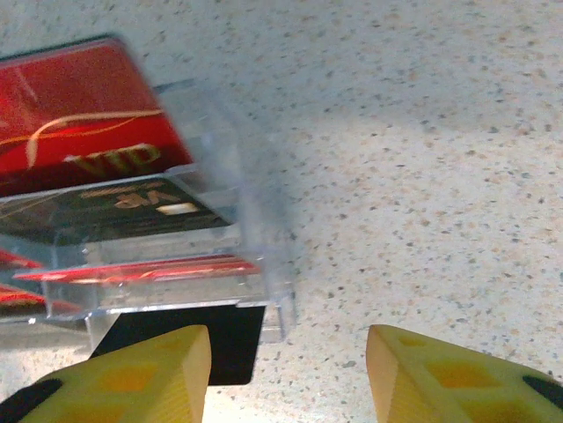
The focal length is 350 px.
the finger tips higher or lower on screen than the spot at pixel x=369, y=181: lower
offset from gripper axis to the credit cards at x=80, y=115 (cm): 5 to the left, 6 up
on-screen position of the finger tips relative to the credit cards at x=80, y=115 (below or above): below
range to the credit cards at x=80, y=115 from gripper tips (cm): 8
